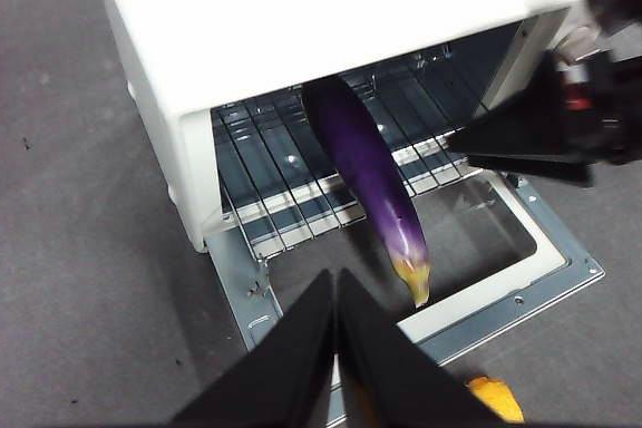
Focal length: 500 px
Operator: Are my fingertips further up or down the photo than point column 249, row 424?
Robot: Up
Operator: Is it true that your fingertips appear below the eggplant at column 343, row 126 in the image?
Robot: Yes
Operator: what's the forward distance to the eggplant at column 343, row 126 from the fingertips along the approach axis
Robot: About 27.5 cm
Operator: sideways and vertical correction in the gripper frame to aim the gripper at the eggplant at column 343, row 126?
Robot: Right 0.5 cm, then down 4.2 cm
